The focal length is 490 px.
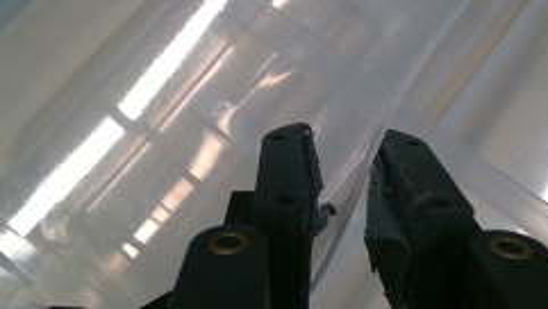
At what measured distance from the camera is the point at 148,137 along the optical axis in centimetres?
27.5

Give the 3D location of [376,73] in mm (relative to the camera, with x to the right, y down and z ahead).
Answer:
(60, -47, 282)

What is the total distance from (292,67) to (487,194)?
0.426ft

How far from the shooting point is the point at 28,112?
0.280 meters

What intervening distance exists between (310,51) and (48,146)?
155mm

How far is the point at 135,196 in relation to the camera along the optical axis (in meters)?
0.266

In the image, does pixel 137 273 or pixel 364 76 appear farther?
pixel 364 76

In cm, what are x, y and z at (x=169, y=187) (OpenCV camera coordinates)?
(-5.5, 1.8, 26.7)

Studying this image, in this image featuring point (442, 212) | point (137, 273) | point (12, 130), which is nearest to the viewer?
point (442, 212)

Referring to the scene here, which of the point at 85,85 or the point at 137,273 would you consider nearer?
the point at 137,273

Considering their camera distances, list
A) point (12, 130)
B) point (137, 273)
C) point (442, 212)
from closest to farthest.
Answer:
point (442, 212), point (137, 273), point (12, 130)

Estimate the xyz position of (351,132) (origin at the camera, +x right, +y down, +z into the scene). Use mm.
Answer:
(44, -12, 274)

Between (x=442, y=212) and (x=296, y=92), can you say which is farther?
(x=296, y=92)

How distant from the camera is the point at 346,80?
281mm

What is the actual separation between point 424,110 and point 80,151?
0.632 ft

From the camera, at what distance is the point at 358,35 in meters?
0.288

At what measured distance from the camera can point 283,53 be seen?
0.287m

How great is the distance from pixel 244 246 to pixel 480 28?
268mm

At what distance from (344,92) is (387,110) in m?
0.027

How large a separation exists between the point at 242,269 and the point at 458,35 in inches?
10.39

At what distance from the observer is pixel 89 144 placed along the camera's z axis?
10.80 inches

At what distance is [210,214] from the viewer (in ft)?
0.862

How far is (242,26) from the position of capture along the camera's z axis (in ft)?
0.960
